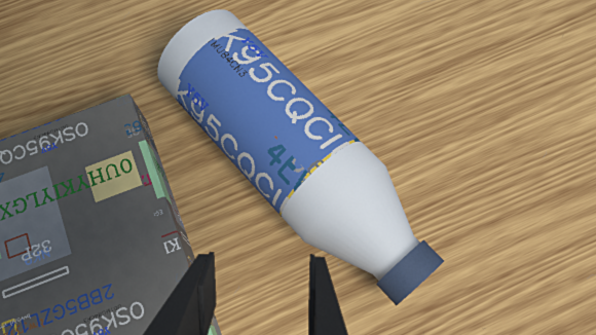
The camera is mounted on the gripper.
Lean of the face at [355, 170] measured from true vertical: 73°
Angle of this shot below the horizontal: 70°
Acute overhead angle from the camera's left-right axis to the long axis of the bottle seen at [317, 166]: 49°
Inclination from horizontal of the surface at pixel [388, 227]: 25°
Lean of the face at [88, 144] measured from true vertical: 90°
